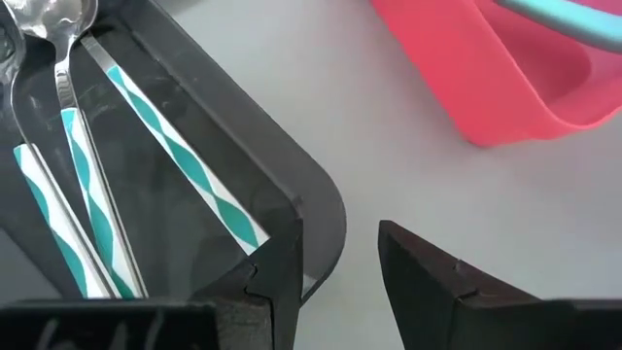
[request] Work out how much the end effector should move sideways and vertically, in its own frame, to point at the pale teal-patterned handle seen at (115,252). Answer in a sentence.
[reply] Aligning the claw with the pale teal-patterned handle seen at (115,252) in the end effector's frame takes 10 cm left and 2 cm down.
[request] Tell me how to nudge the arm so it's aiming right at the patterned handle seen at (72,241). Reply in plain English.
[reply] Needs 11 cm left and 1 cm down to point at the patterned handle seen at (72,241).
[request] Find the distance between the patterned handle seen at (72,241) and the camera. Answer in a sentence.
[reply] Its depth is about 13 cm.
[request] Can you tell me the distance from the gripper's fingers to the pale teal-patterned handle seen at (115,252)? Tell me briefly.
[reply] 10 cm from the fingertips.
